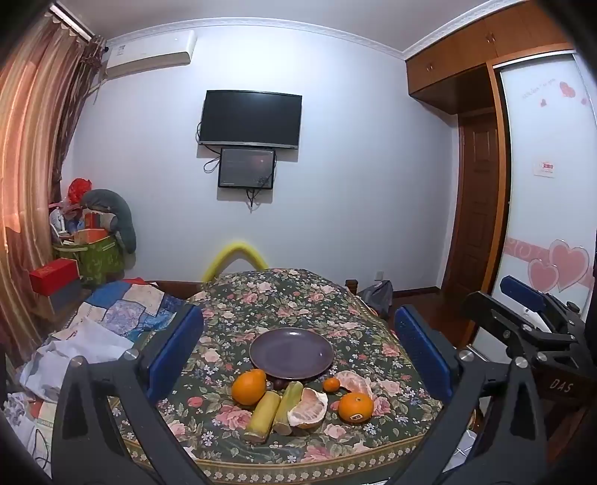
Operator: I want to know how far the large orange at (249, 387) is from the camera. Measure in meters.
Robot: 0.325 meters
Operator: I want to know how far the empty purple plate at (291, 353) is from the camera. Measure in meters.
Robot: 0.500 meters
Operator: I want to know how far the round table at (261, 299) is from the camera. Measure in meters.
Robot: 0.812 meters
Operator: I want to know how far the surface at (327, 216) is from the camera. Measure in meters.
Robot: 1.805 meters
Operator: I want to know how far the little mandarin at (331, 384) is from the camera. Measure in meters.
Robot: 0.373 meters
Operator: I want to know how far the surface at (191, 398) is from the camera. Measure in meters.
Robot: 0.305 meters
